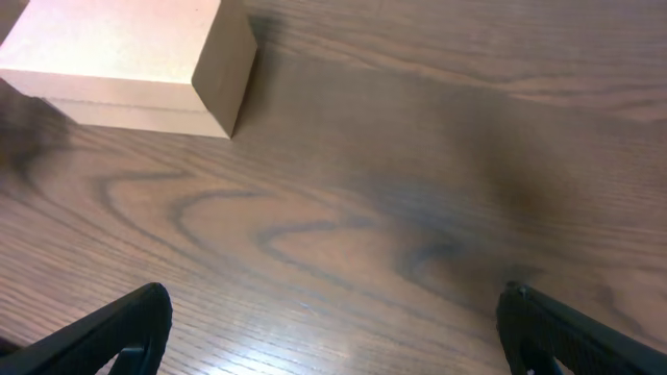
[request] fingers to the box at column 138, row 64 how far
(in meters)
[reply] 0.286m.
